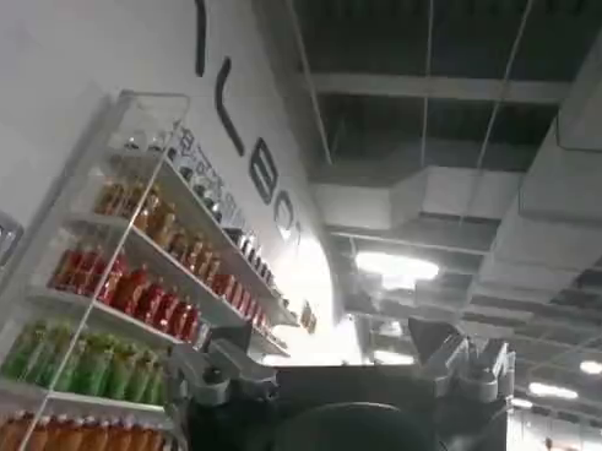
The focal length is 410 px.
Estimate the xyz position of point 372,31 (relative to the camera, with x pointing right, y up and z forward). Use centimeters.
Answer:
(67.0, 181.8, 380.7)

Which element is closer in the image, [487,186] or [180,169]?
[180,169]

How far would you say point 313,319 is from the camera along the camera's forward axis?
5.881 m

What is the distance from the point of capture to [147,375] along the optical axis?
74.55 inches

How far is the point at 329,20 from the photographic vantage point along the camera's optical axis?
4.030m

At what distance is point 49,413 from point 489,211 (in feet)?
16.087

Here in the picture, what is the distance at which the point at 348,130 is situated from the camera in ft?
17.058

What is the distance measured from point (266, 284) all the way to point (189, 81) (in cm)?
156.5

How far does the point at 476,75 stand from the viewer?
10.715 feet

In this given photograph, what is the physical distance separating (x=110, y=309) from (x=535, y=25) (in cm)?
367.6

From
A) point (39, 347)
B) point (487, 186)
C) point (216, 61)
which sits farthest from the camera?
point (487, 186)

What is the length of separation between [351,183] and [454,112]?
1384mm

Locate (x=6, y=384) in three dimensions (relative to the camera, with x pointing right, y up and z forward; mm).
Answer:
(-975, -526, 1356)

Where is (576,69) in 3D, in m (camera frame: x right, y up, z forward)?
(2.088, 1.181, 2.994)

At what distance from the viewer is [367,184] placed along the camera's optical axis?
15.801ft

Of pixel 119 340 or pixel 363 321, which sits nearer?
pixel 119 340

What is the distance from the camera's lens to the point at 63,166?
5.552ft

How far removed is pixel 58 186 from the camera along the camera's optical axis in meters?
1.684

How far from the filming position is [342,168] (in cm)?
500.3

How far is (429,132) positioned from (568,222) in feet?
5.663

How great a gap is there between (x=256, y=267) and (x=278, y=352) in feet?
3.928

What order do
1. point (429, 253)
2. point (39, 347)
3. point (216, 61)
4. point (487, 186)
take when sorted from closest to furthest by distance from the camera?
1. point (39, 347)
2. point (216, 61)
3. point (487, 186)
4. point (429, 253)

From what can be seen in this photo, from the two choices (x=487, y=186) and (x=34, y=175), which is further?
(x=487, y=186)
